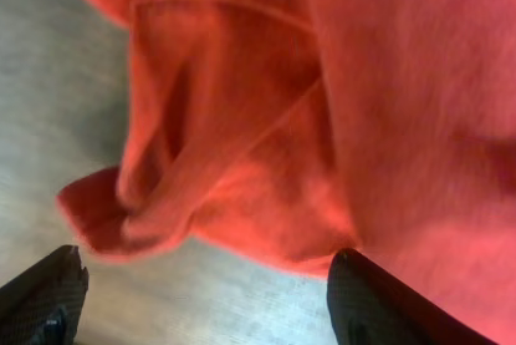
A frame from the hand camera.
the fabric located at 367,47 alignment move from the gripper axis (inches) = right 1.5; up 1.9
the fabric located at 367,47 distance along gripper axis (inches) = 0.8
